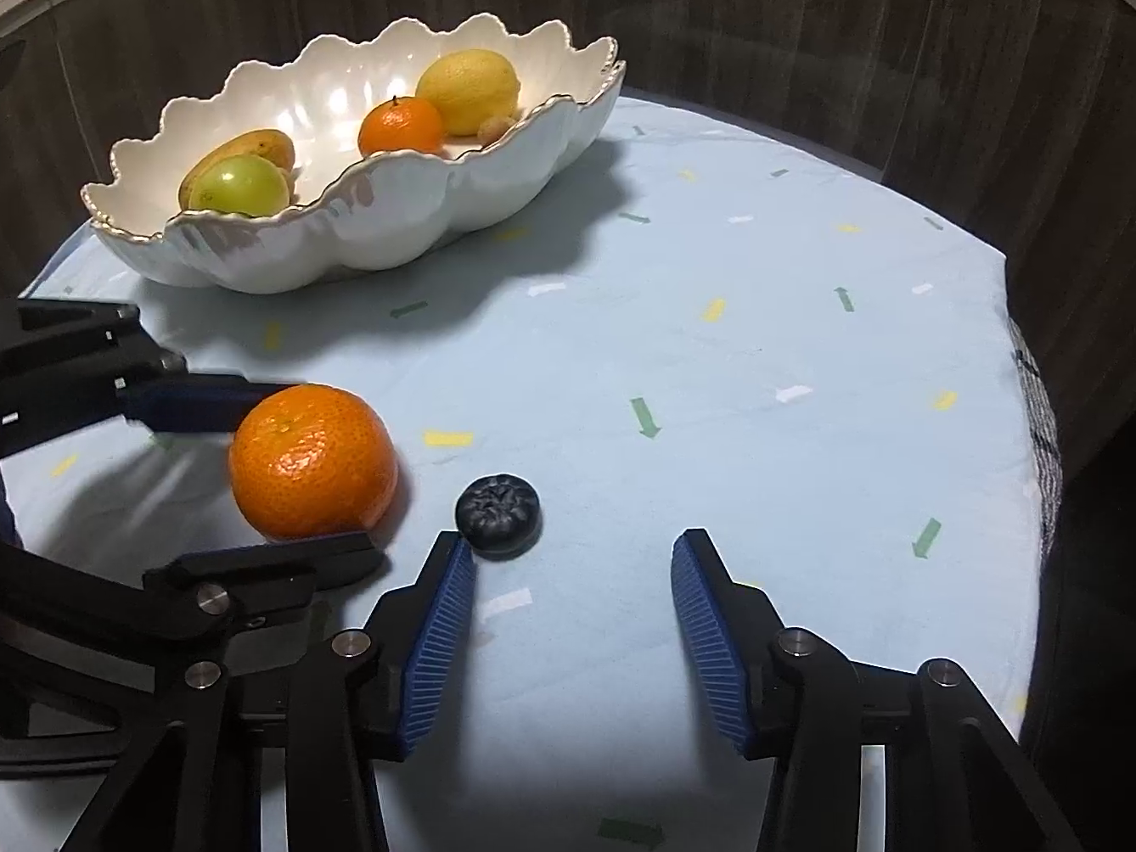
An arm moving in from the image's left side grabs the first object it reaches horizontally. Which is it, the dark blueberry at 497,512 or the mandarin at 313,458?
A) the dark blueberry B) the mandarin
B
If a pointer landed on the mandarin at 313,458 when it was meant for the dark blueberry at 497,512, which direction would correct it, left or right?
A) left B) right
B
